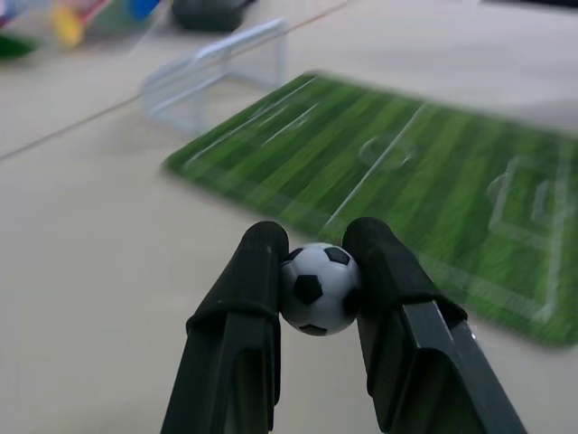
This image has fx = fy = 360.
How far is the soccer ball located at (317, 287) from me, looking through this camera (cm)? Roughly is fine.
8
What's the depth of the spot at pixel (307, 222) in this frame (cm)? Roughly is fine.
20
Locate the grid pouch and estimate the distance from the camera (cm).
Not in view.
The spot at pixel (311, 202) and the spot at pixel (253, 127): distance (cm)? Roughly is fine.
10
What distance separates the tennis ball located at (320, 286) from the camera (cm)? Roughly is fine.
No tennis ball visible.
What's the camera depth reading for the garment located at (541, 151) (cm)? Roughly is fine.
Garment not found.
